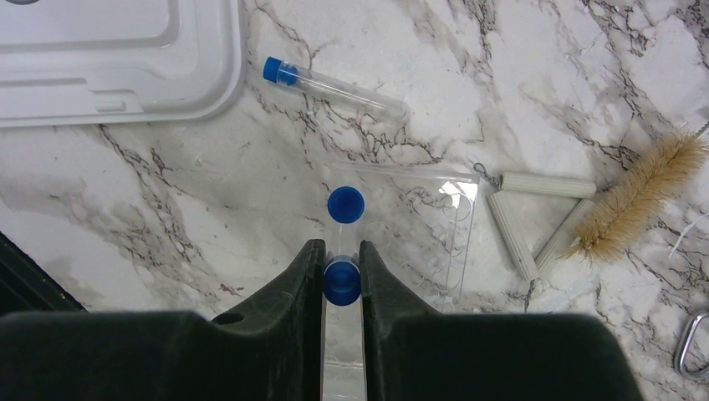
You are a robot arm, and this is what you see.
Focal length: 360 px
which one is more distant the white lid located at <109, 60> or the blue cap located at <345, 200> white lid
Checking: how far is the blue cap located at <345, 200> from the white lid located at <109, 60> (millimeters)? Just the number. 163
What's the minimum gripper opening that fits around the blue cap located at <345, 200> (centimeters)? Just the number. 1.3
